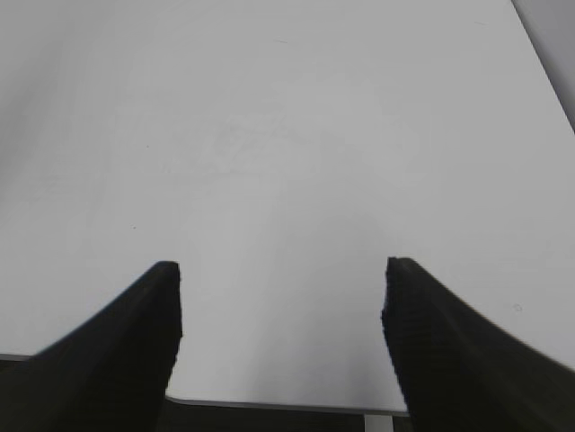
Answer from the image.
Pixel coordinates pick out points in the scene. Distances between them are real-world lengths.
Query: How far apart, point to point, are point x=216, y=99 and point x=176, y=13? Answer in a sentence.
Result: From point x=216, y=99 to point x=176, y=13 it is 19.0 cm.
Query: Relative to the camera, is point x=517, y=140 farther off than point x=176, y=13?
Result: nope
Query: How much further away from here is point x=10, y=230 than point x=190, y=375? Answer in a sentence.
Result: Subtracting the depth of point x=190, y=375 from that of point x=10, y=230 gives 7.3 cm.
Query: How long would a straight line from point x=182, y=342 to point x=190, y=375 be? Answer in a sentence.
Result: The straight-line distance between point x=182, y=342 and point x=190, y=375 is 2.6 cm.
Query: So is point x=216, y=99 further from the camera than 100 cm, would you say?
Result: nope
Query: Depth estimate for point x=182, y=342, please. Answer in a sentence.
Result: The picture puts point x=182, y=342 at a depth of 33.9 cm.
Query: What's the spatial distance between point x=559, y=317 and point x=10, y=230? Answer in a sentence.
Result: Measured in 3D, the distance from point x=559, y=317 to point x=10, y=230 is 47.0 cm.
